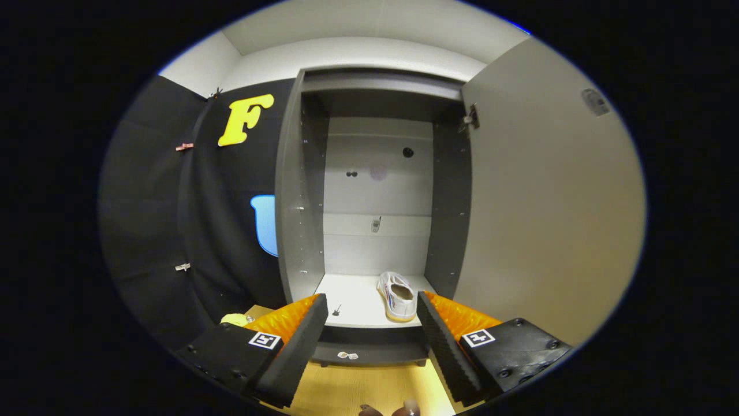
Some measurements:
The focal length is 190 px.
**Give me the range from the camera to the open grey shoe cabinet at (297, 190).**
33.6 cm.

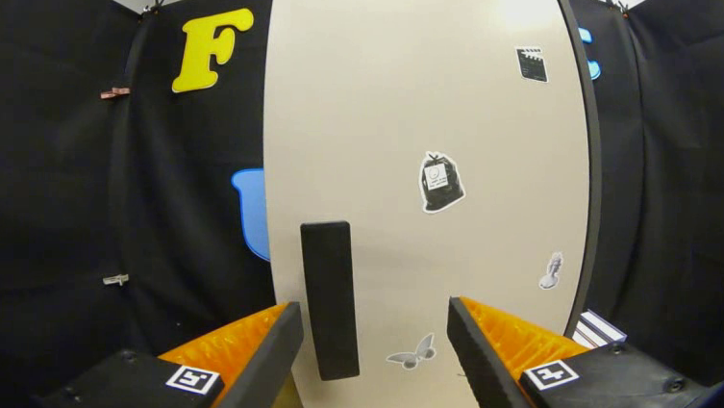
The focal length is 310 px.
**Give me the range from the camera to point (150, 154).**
74.3 cm.

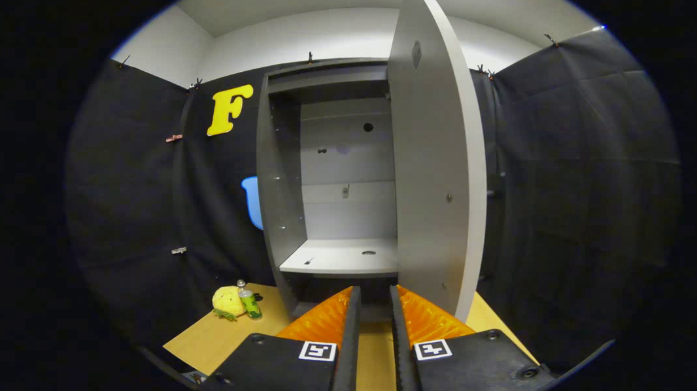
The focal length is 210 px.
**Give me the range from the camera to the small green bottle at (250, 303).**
58.6 cm.

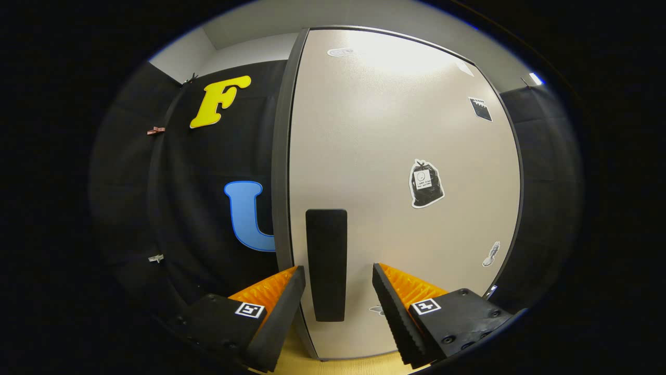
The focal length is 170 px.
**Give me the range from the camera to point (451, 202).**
15.2 cm.

